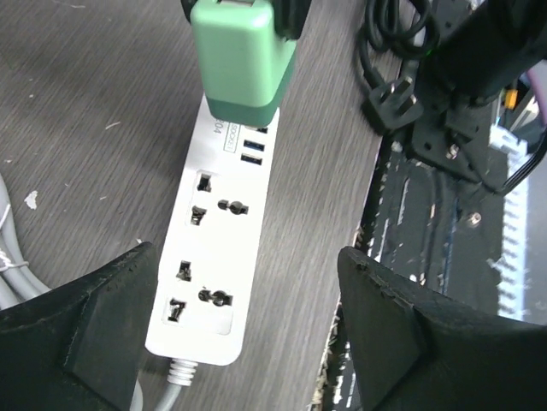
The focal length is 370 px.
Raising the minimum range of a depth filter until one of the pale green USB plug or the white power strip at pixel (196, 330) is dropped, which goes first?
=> The pale green USB plug
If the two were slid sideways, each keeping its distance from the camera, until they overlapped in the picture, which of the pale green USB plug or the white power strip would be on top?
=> The pale green USB plug
